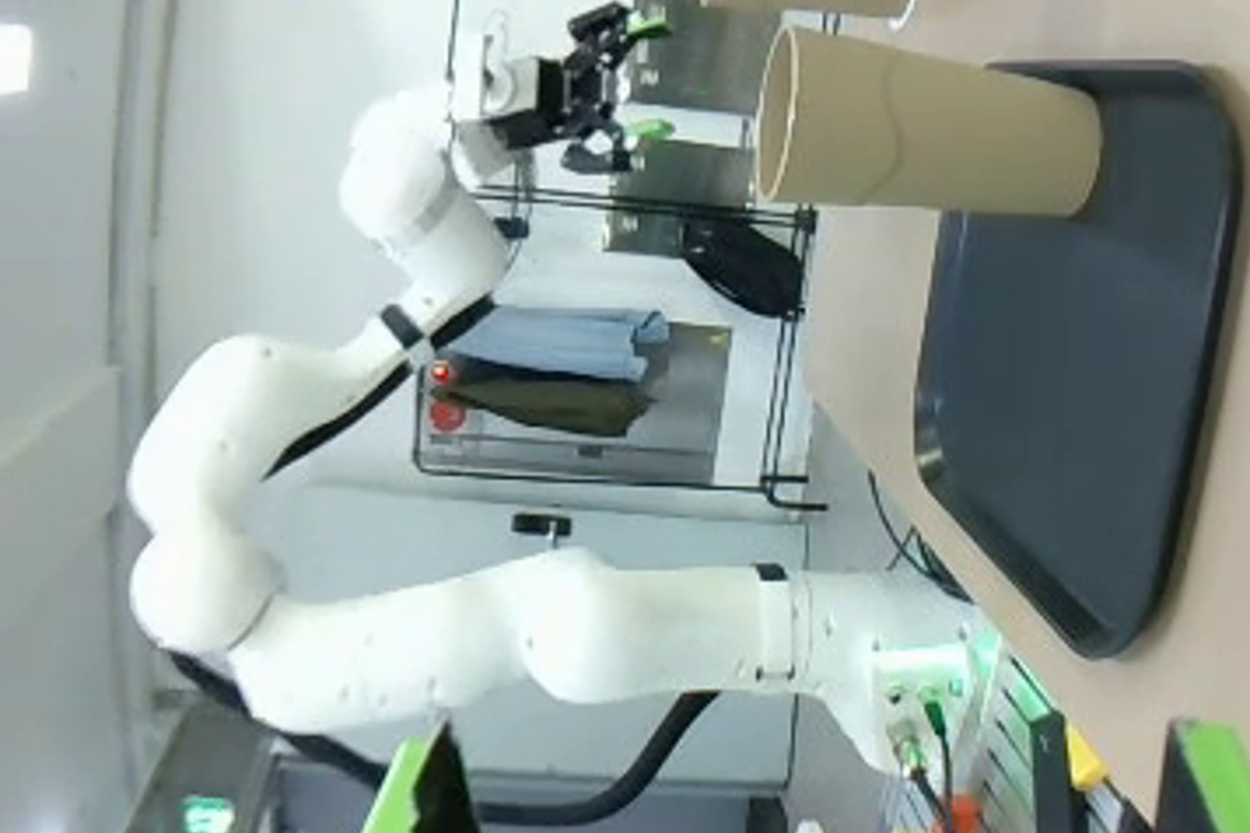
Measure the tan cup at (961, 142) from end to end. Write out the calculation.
True size ≈ 16.7 cm
Edges: (762, 110), (1097, 165)
Apparent size = sqrt((1097 - 762)^2 + (165 - 110)^2) = 339 px
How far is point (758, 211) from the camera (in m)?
4.291
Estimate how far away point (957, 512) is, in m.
0.727
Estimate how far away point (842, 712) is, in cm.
108.9
